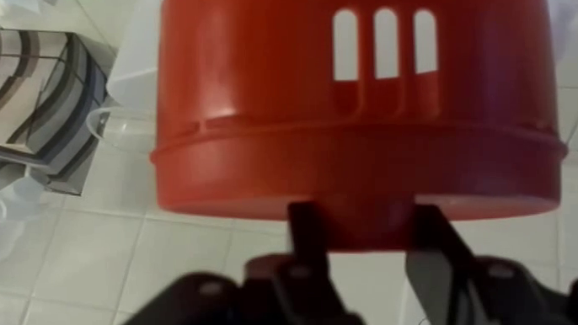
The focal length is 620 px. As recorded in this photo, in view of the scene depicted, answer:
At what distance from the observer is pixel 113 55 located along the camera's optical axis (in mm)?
634

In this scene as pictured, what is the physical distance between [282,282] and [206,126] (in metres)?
0.045

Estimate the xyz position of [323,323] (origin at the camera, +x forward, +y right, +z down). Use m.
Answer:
(0.101, 0.006, 0.026)

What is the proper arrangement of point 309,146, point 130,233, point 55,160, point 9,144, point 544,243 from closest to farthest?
point 309,146, point 9,144, point 55,160, point 544,243, point 130,233

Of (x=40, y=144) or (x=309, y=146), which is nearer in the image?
(x=309, y=146)

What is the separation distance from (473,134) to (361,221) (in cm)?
3.3

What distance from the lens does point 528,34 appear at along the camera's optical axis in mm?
154

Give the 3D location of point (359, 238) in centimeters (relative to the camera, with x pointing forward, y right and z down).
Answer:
(15.1, 1.7, 1.9)

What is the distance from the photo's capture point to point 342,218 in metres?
0.150

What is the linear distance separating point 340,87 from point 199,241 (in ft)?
1.905

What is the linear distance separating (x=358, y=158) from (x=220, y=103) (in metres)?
0.035

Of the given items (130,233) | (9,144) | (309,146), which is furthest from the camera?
(130,233)

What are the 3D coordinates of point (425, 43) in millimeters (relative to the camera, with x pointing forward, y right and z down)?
(145, 31, -28)

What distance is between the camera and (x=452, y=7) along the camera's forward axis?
143mm

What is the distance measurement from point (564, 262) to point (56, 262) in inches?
22.05

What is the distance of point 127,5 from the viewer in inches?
21.74

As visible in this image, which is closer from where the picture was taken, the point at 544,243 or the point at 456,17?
the point at 456,17

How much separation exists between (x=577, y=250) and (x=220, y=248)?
37.0 cm

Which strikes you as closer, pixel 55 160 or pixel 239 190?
pixel 239 190

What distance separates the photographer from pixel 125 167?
75.5 centimetres

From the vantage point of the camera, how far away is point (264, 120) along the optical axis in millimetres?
141

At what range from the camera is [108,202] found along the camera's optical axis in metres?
0.741

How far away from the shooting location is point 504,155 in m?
0.145
